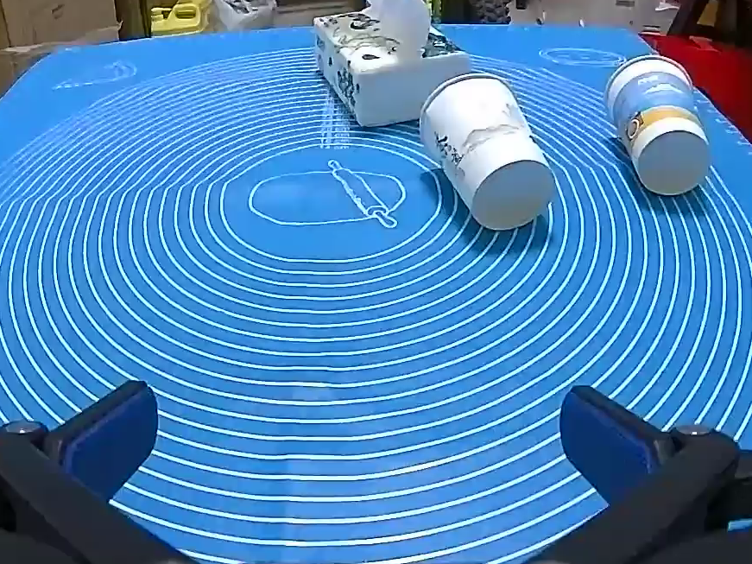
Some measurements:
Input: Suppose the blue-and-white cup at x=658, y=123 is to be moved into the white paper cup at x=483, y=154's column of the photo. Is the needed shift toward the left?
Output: yes
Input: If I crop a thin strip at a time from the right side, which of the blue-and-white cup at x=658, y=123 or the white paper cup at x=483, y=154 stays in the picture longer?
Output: the white paper cup
